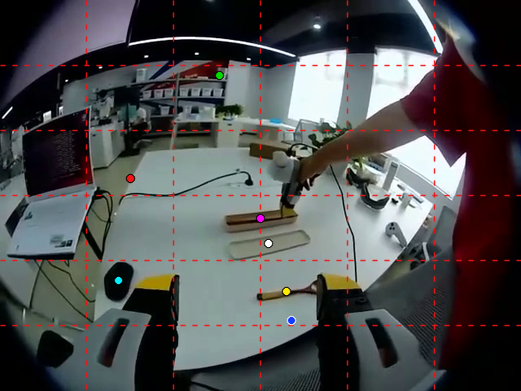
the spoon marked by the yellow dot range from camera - 32.2 centimetres
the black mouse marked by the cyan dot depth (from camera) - 24.4 centimetres
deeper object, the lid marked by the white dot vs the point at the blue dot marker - the lid marked by the white dot
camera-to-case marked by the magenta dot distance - 51.3 centimetres
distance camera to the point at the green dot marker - 450.3 centimetres
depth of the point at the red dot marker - 228.9 centimetres
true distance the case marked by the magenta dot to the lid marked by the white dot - 8.5 centimetres
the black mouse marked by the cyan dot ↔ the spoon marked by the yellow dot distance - 36.3 centimetres
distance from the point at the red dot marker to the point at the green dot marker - 436.6 centimetres
